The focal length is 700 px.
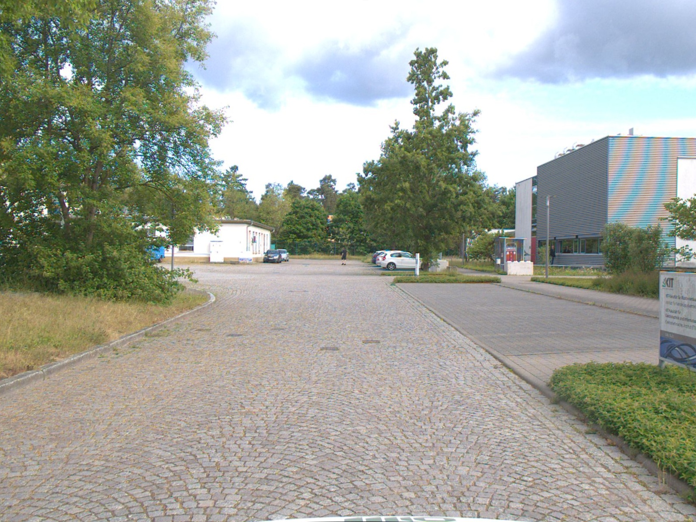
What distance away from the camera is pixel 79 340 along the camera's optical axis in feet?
35.2

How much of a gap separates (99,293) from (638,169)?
39331 mm

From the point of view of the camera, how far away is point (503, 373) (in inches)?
381

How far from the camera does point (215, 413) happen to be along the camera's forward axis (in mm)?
6859

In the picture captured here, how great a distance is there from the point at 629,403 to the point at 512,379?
9.21ft

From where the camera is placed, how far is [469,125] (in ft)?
147

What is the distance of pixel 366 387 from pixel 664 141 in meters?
43.4

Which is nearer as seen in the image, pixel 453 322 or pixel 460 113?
pixel 453 322

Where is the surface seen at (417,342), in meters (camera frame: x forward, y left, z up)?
(12.39, -1.24, -1.38)

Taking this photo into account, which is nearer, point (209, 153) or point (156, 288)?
point (209, 153)

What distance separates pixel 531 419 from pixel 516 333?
7.02 meters

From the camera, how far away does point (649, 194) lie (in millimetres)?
45598

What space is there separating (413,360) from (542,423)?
3788 mm

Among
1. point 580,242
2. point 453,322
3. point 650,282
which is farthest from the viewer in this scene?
point 580,242

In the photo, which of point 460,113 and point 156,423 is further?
point 460,113

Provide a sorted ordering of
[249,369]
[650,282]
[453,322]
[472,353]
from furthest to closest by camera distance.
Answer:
[650,282], [453,322], [472,353], [249,369]

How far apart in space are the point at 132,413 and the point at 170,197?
1139 cm

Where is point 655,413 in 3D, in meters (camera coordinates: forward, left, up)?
(6.20, -2.74, -1.29)

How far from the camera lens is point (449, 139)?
4283 cm

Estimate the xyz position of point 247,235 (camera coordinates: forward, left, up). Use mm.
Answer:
(72682, 10359, 2451)

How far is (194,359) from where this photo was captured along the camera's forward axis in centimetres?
1034

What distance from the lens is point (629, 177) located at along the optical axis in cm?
4563

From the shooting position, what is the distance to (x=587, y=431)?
6.44 metres
